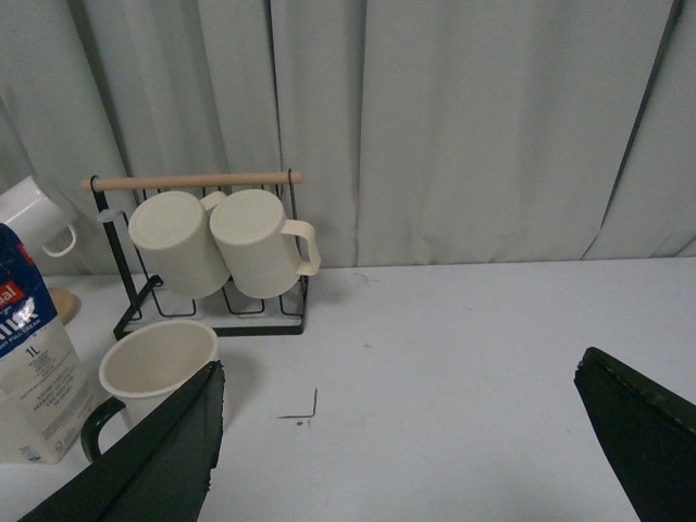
the milk carton near (47, 394) relative to the jaws, all three axes please
Measure in millimetres.

257 mm to the left, 199 mm down and 176 mm forward

Left or right: where is the cup near (255, 234) relative to the jaws?

left

how far up or down should you move the gripper, in its own frame, to line up on the white mug near (148, 364) (millimetres)?

204 mm down

